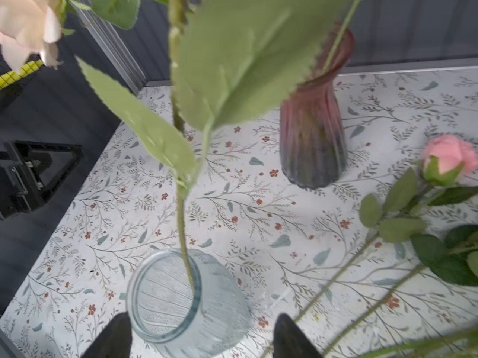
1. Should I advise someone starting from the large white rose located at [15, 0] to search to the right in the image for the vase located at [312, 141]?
yes
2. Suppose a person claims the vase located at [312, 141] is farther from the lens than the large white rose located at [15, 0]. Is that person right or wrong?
right
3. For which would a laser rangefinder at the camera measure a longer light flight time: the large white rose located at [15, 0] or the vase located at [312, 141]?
the vase
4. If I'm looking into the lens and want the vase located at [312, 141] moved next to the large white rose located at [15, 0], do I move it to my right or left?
right
